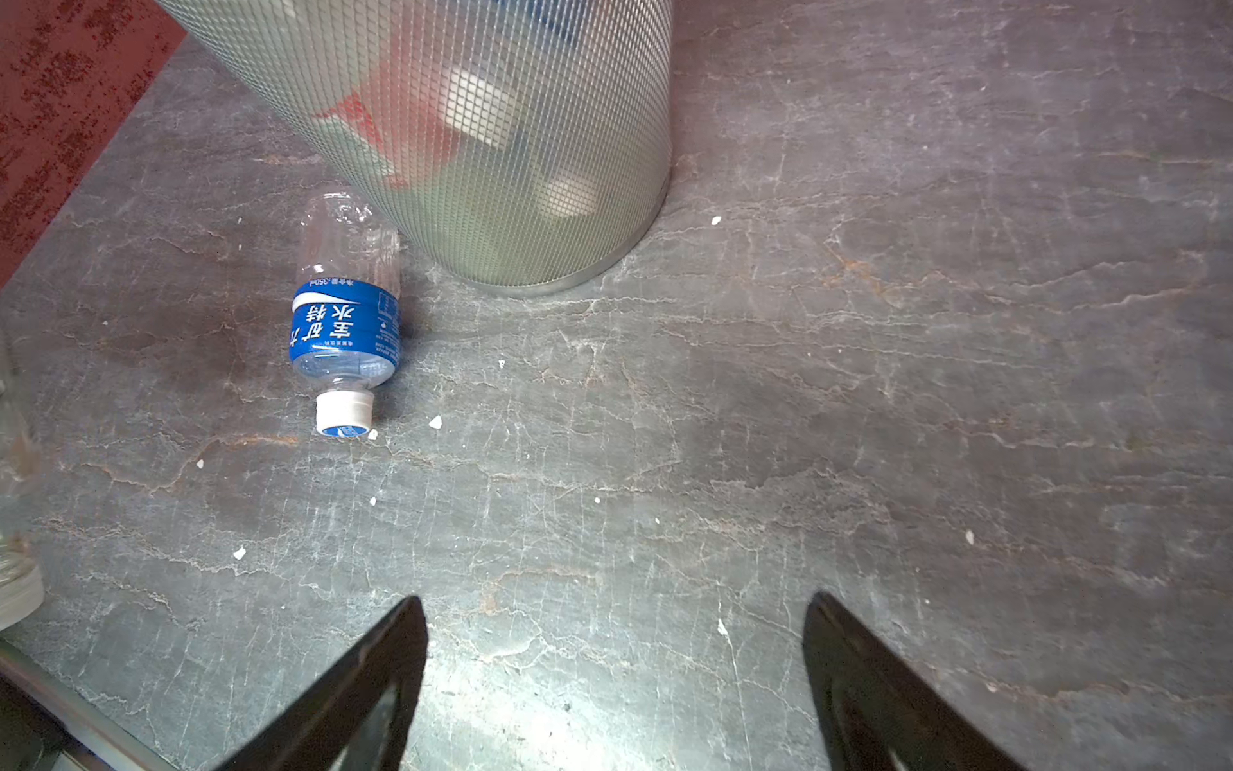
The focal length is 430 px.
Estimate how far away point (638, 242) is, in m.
0.32
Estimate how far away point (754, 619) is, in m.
0.24
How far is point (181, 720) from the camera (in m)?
0.27
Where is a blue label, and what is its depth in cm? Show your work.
Pixel: (344, 314)
Edge pixels: (344, 350), (348, 278)
Size in the image = sqrt((348 - 344)^2 + (350 - 278)^2) = 72 px
Physical size: about 4.6 cm
Distance = focal length * physical size / size in the image = 430 * 4.6 / 72 = 27.5 cm
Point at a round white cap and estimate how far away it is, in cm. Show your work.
Pixel: (344, 408)
Edge pixels: (345, 390), (345, 437)
Size in the image = 437 - 390 = 47 px
Physical size: about 2.9 cm
Distance = focal length * physical size / size in the image = 430 * 2.9 / 47 = 26.5 cm
